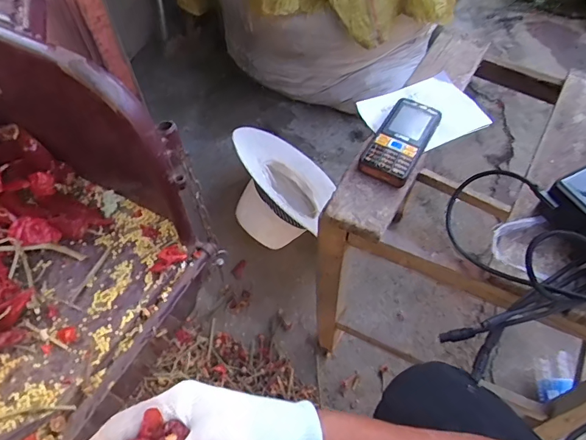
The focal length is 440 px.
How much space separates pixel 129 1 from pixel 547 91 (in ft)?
3.524

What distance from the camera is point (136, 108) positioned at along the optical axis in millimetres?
359

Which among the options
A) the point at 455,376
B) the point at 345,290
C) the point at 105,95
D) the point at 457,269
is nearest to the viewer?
the point at 105,95

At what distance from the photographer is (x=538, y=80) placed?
1.865ft

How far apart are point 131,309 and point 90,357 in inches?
2.29

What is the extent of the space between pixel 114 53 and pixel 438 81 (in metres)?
0.401

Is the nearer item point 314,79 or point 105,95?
point 105,95

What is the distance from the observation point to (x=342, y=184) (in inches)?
19.58

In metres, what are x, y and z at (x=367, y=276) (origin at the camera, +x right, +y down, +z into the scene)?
(0.150, 0.114, 0.874)

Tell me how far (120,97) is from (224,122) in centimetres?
81.6

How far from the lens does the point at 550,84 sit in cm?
54.6

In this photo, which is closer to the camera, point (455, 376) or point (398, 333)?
point (455, 376)

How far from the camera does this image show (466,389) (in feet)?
1.231

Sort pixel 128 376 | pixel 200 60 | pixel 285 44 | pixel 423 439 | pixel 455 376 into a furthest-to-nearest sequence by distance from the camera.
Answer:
pixel 200 60, pixel 285 44, pixel 128 376, pixel 455 376, pixel 423 439

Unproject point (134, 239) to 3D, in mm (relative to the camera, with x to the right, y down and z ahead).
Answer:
(-183, 22, 504)

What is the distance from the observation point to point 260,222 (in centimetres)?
87.0

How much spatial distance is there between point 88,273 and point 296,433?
0.323 meters

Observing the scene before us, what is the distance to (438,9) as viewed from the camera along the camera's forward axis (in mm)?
855

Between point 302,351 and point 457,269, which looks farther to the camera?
point 302,351

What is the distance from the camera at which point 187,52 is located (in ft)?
4.177

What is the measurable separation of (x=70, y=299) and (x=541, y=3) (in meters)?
1.313

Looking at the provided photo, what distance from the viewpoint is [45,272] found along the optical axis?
48.4 cm

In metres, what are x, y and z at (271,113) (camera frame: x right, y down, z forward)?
(-0.059, -0.289, 1.187)
